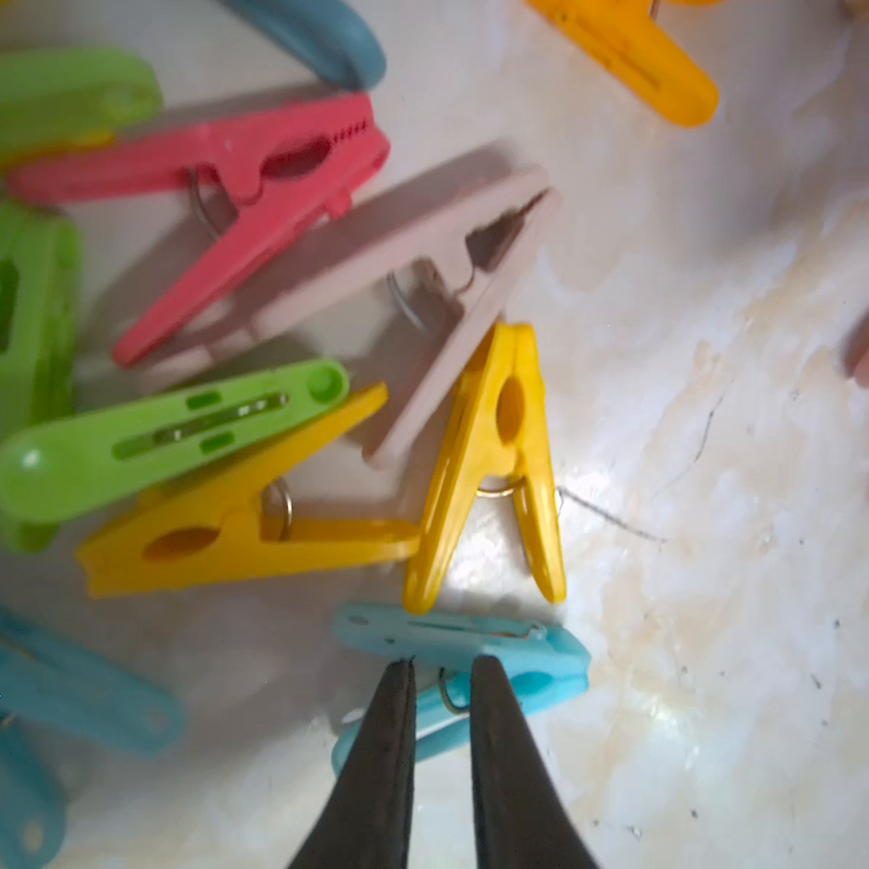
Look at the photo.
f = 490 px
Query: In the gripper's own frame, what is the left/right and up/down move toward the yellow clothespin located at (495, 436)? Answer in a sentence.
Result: In its own frame, the gripper should go toward the yellow clothespin located at (495, 436) by 1.2 cm to the right and 4.4 cm up.
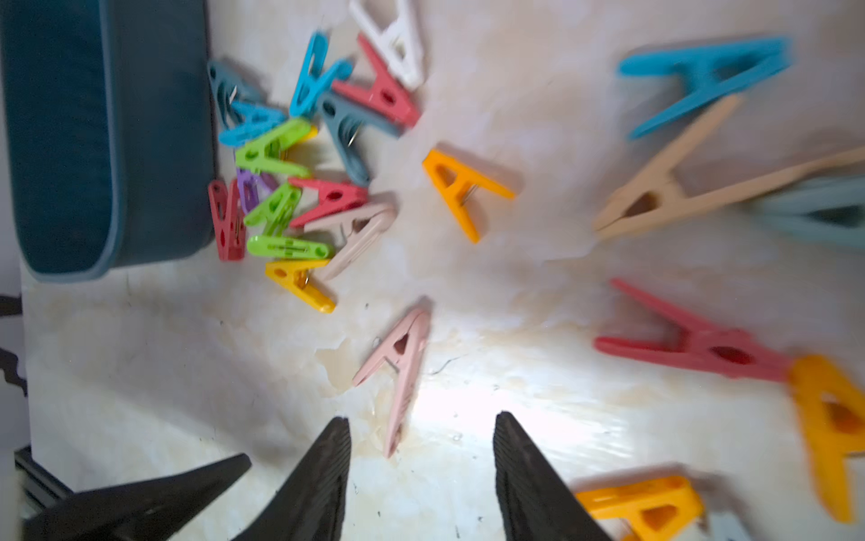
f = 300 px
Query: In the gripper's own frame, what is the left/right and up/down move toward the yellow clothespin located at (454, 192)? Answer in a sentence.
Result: In its own frame, the gripper should go toward the yellow clothespin located at (454, 192) by 1.4 cm to the right and 5.0 cm up.
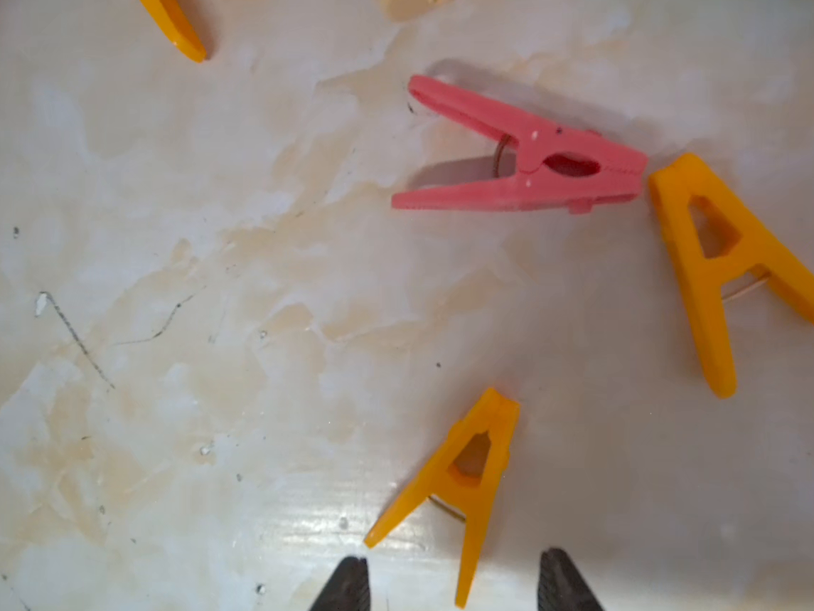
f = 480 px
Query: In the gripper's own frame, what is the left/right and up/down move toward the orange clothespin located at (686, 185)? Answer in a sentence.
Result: In its own frame, the gripper should go toward the orange clothespin located at (686, 185) by 5.0 cm to the right and 6.4 cm up.
